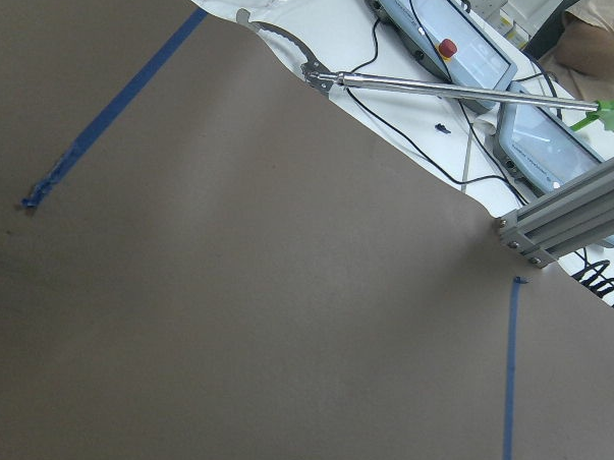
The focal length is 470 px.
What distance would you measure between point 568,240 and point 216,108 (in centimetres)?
36.5

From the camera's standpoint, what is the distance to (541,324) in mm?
483

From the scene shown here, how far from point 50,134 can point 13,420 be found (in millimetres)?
174

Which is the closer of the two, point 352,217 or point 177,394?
point 177,394

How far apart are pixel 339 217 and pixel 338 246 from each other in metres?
0.029

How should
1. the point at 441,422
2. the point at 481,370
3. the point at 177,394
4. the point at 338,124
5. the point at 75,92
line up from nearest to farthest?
the point at 177,394 → the point at 75,92 → the point at 441,422 → the point at 481,370 → the point at 338,124

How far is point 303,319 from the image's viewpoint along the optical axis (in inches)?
13.42

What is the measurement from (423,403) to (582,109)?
78.1 centimetres

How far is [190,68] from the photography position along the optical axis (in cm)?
39.2

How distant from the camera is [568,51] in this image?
130.6 cm

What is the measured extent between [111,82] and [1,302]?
17.6cm

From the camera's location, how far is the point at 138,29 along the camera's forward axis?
1.253 feet

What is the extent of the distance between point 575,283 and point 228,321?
43.7cm

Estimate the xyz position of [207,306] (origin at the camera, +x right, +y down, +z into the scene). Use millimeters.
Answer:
(-65, 50, 307)

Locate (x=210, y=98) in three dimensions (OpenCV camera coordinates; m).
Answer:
(-0.079, -0.107, 0.388)

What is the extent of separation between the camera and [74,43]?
345 mm

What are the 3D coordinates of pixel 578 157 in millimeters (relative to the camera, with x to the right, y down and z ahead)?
(520, -139, 908)

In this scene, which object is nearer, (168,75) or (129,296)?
(129,296)

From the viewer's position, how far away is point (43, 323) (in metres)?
0.254

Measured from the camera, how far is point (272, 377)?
1.011ft

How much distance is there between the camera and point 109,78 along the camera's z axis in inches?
13.65

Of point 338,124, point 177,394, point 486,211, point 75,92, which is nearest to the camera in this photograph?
point 177,394

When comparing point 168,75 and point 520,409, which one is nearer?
point 168,75
